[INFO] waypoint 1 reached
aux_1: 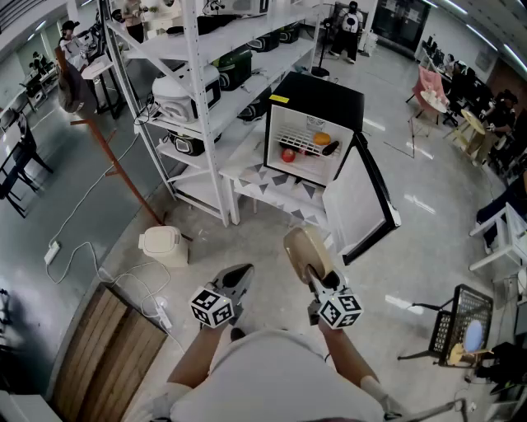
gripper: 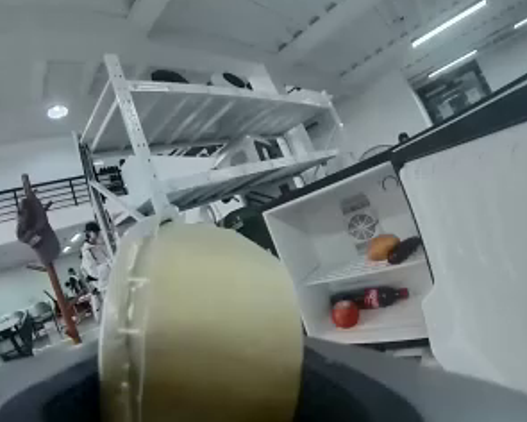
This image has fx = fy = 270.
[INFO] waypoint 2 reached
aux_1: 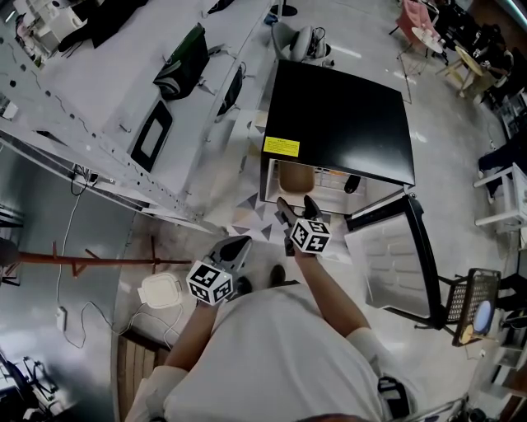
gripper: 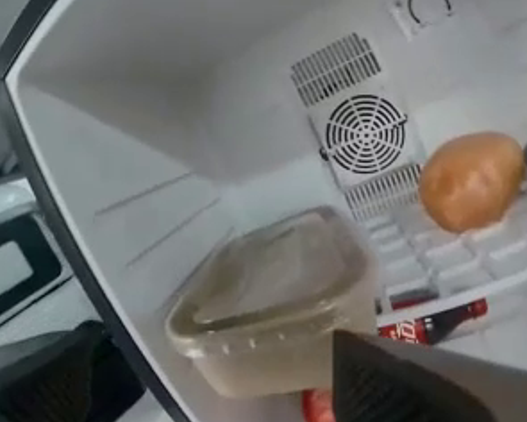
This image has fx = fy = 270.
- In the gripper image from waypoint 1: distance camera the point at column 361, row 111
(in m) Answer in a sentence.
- Measured from the camera, the point at column 361, row 111 is 5.13 metres away.
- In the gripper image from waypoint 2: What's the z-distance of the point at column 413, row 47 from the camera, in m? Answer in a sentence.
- The camera is separated from the point at column 413, row 47 by 0.24 metres.
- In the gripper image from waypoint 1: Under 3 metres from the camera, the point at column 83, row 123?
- nope
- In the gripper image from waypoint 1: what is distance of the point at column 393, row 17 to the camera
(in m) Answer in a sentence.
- The range from the camera to the point at column 393, row 17 is 2.99 metres.
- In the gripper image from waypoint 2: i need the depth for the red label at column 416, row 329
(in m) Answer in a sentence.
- The red label at column 416, row 329 is at a depth of 0.27 metres.
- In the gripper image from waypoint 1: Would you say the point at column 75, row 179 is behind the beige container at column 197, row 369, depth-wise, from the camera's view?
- yep
